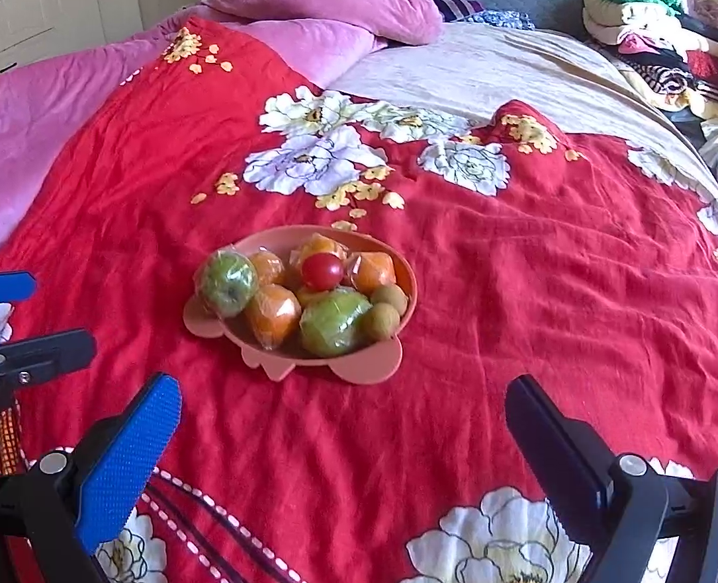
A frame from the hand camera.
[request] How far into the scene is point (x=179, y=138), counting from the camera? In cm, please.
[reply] That's 45.4 centimeters.
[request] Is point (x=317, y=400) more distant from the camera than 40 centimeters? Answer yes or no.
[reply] no
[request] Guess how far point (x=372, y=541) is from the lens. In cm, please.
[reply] 18.5 centimeters from the camera.
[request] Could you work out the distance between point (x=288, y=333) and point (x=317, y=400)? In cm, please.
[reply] It's about 5.3 centimeters.
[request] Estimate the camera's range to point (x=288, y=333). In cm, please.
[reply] About 26.9 centimeters from the camera.
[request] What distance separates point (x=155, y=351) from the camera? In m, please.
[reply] 0.267 meters from the camera.
